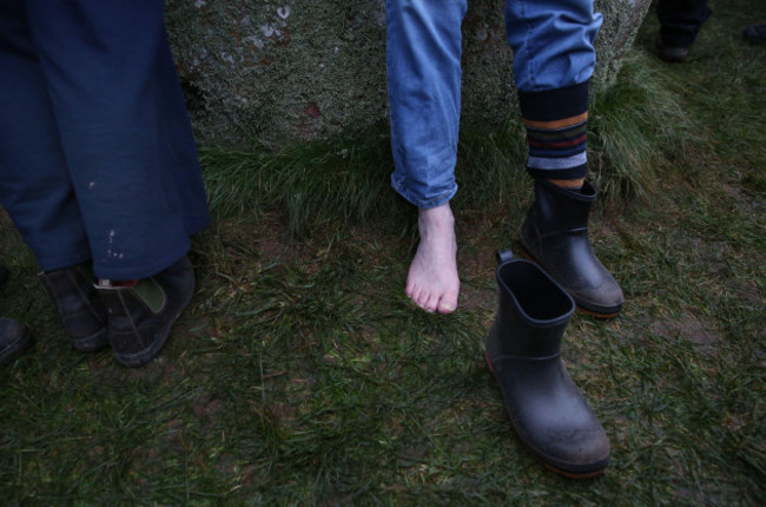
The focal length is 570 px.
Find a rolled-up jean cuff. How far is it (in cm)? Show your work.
Location: (423, 199)
Opposite edges: (394, 189), (449, 199)
Size in the image = √((449 − 394)² + (199 − 189)²) = 56 px
Real size ≈ 11.1 cm
Distance = focal length × real size ÷ size in the image = 570 × 11.1 ÷ 56 = 113.0 cm
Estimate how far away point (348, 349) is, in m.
1.056
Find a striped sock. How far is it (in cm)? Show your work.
Location: (556, 132)
Opposite edges: (556, 89), (559, 179)
Size in the image = √((559 − 556)² + (179 − 89)²) = 90 px
Real size ≈ 17.1 cm
Distance = focal length × real size ÷ size in the image = 570 × 17.1 ÷ 90 = 108.3 cm
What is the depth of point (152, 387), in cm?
99.6
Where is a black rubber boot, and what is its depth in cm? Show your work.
Location: (541, 373)
Opposite edges: (506, 257), (574, 476)
Size in the image = √((574 − 506)² + (476 − 257)²) = 229 px
Real size ≈ 35.7 cm
Distance = focal length × real size ÷ size in the image = 570 × 35.7 ÷ 229 = 88.9 cm
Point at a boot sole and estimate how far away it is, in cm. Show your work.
Location: (543, 460)
Opposite edges: (484, 354), (578, 478)
Size in the image = √((578 − 484)² + (478 − 354)²) = 156 px
Real size ≈ 22.8 cm
Distance = focal length × real size ÷ size in the image = 570 × 22.8 ÷ 156 = 83.3 cm
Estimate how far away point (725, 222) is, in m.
1.314
